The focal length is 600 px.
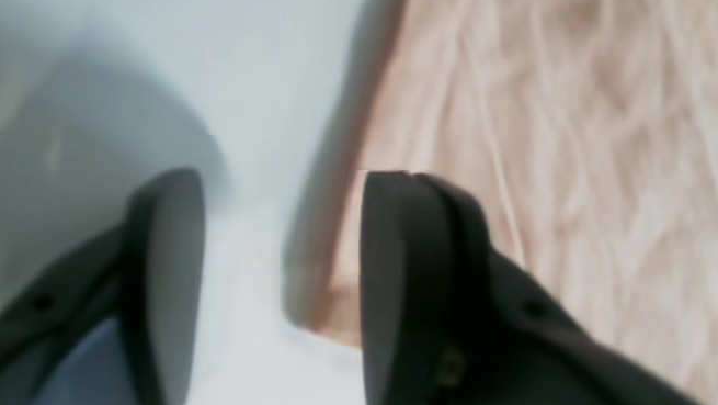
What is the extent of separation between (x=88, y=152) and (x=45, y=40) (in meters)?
0.02

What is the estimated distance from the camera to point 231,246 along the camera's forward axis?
127mm

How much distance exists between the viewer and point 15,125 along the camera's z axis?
10.4cm

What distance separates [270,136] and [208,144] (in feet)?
0.05

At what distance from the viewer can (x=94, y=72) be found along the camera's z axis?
0.375ft

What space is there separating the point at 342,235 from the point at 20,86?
76 millimetres

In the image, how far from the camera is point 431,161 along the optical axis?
16.5 cm

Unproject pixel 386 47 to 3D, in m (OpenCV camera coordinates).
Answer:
(0.006, -0.040, 0.162)

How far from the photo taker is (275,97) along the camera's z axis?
0.14 meters

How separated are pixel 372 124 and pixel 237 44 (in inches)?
1.56

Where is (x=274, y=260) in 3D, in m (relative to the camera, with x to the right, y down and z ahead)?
(-0.019, 0.013, 0.133)

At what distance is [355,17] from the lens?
0.16m

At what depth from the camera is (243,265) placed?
12.8 cm

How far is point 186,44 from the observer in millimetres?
127

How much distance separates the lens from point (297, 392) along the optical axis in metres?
0.13

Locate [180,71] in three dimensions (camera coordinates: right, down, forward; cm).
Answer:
(-3.8, -2.7, 12.5)
